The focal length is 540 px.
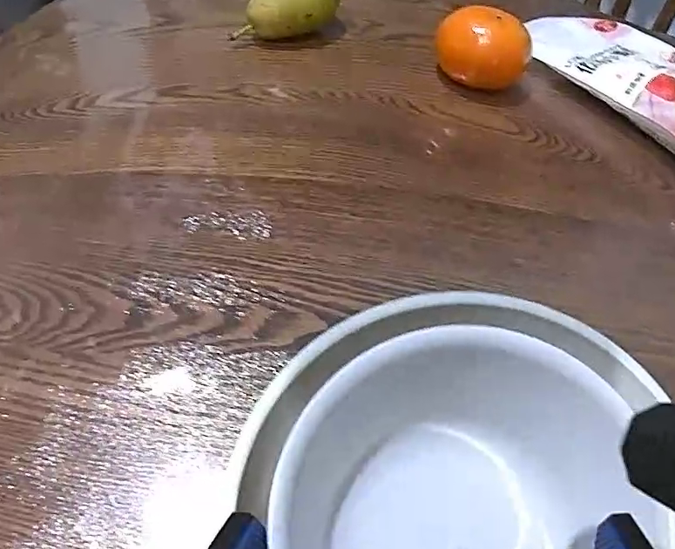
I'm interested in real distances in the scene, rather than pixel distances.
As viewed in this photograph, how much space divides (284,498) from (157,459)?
0.082 m

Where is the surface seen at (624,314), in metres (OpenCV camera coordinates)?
(0.134, 0.015, 0.226)

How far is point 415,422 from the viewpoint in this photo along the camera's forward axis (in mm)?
150

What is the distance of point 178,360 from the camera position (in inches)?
7.83

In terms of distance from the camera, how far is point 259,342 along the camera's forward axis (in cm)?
20.5

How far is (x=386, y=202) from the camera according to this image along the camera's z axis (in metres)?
0.253

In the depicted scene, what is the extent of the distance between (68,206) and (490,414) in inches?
8.65

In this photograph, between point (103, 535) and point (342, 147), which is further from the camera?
point (342, 147)

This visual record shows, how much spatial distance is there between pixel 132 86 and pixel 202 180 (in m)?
0.109

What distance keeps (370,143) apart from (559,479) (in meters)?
0.196

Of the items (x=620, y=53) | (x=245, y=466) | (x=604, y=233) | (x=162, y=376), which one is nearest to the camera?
(x=245, y=466)

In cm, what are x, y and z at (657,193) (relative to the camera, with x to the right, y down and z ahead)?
(19.0, -5.8, 28.3)

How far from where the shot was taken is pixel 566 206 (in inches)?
10.43

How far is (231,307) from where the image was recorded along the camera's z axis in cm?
21.4

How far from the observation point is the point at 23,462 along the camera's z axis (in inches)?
6.70

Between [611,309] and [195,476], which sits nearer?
[195,476]

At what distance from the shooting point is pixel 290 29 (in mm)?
321

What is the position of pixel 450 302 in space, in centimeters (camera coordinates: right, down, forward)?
(3.1, 0.8, 14.7)

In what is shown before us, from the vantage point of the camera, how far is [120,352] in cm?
19.9

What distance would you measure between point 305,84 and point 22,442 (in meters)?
0.241

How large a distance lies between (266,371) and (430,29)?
293 millimetres

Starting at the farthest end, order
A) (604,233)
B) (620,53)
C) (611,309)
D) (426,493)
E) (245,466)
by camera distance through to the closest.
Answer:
1. (620,53)
2. (604,233)
3. (611,309)
4. (426,493)
5. (245,466)

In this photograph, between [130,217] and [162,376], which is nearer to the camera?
[162,376]
